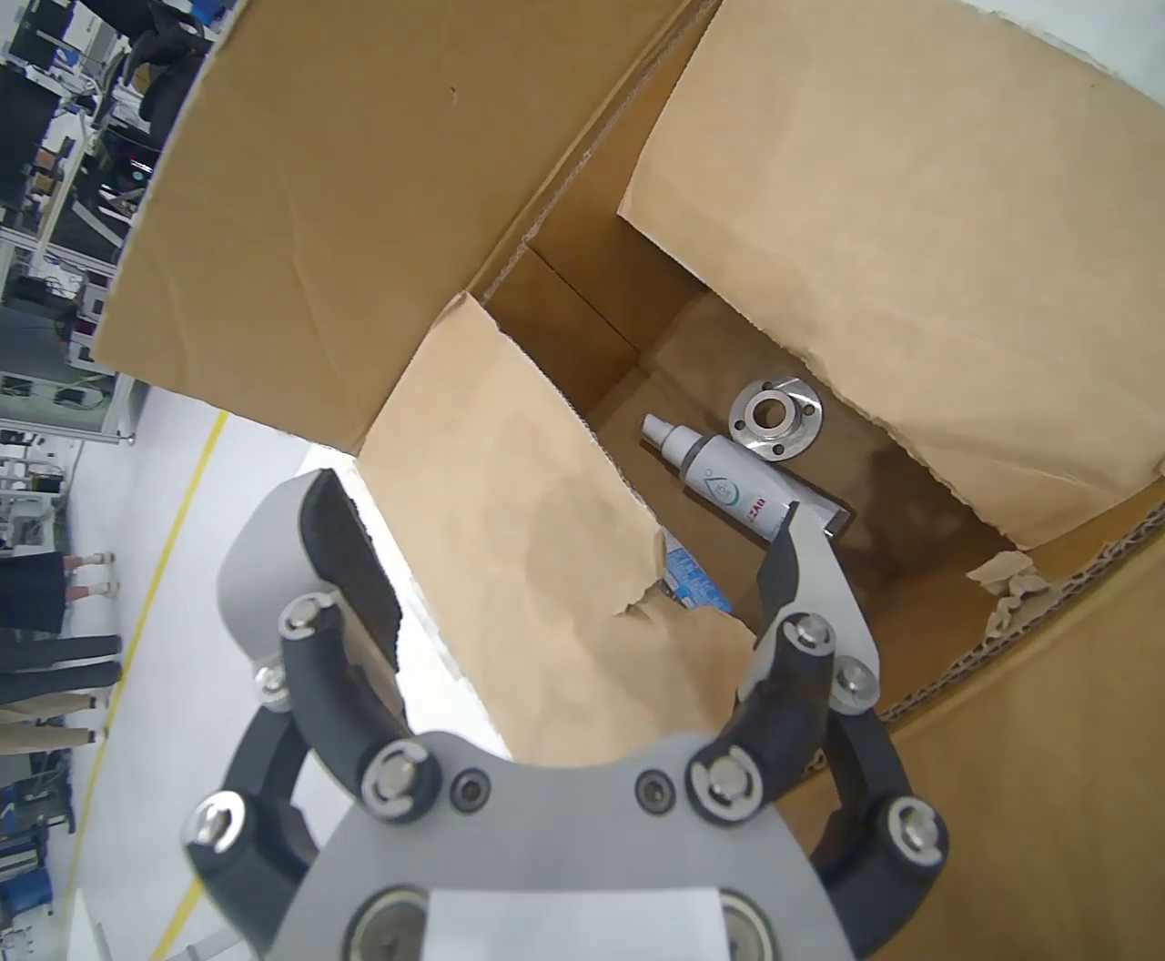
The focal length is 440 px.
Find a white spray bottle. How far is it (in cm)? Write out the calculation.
Location: (726, 475)
Opposite edges: (721, 509), (755, 453)
Apparent size = √((755 - 721)² + (509 - 453)²) = 66 px
True size ≈ 3.9 cm
Depth = focal length · true size / apparent size = 440 · 3.9 / 66 = 26.0 cm
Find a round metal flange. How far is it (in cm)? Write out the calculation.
Location: (777, 420)
Opposite edges: (739, 392), (815, 440)
Apparent size = √((815 - 739)² + (440 - 392)²) = 90 px
True size ≈ 5.8 cm
Depth = focal length · true size / apparent size = 440 · 5.8 / 90 = 28.4 cm
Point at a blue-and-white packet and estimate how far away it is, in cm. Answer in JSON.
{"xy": [695, 576], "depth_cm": 30.2}
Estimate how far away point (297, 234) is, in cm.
18.0
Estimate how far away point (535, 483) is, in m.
0.181
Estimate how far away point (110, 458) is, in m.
2.926
